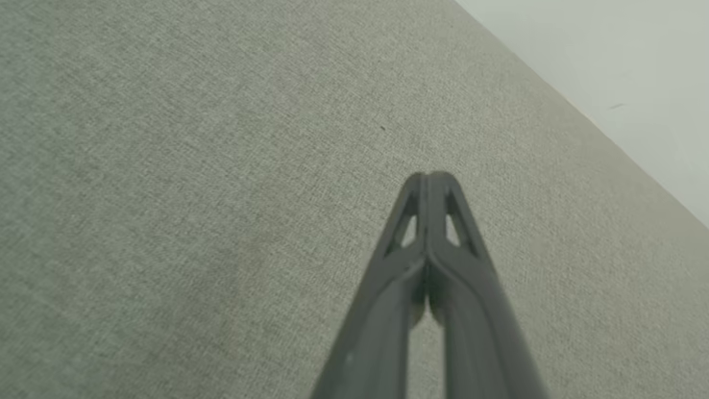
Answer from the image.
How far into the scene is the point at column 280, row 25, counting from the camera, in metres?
0.237 m
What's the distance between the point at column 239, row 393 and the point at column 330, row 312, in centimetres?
4.0 cm
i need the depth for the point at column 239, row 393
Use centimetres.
16.2 cm
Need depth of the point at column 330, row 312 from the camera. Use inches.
7.2 in
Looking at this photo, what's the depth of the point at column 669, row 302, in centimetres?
30.9 cm
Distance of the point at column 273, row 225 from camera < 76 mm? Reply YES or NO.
NO
